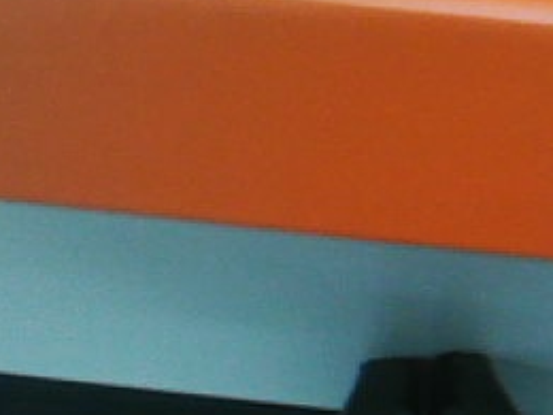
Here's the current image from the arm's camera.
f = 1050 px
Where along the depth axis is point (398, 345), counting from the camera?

0.119 m from the camera.

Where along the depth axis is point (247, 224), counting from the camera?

0.091 m from the camera.

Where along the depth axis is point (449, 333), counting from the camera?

0.114 m from the camera.

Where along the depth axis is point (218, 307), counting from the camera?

0.119 m from the camera.

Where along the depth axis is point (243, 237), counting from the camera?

0.113 m from the camera.

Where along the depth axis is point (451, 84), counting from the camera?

0.092 m from the camera.

